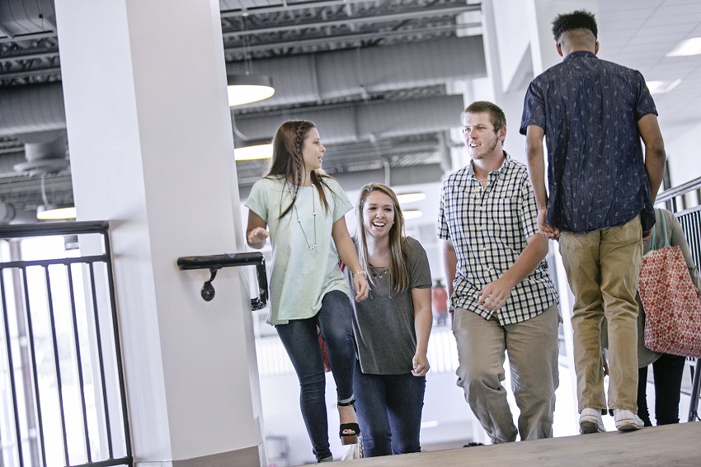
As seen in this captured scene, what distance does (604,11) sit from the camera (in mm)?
7590

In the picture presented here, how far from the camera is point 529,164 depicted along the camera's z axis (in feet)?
10.0

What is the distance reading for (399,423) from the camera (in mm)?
3688

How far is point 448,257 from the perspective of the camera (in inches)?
142

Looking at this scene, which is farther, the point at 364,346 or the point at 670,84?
the point at 670,84

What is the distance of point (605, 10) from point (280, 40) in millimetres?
4263

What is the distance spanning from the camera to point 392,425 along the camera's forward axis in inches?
147

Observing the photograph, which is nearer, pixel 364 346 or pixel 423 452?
pixel 423 452

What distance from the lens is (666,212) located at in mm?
3662

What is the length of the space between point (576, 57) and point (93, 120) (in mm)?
1980

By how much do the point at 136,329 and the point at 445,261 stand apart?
141cm

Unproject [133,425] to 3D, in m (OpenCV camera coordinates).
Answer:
(-0.88, 0.78, 3.17)

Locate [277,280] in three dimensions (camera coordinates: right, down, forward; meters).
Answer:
(-0.31, 0.20, 3.35)

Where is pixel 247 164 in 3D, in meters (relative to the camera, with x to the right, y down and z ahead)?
(-2.41, -1.61, 18.34)

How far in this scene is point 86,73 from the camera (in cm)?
327

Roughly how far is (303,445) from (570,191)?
14.9 m

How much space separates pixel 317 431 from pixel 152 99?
5.02 feet

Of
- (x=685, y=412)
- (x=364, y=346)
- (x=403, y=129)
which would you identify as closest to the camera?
(x=364, y=346)

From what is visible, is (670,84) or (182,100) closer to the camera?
(182,100)

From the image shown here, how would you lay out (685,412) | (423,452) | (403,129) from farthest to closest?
1. (403,129)
2. (685,412)
3. (423,452)

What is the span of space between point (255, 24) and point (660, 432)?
304 inches

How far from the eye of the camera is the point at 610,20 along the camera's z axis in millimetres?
7844

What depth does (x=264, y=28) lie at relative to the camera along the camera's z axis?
30.5 feet
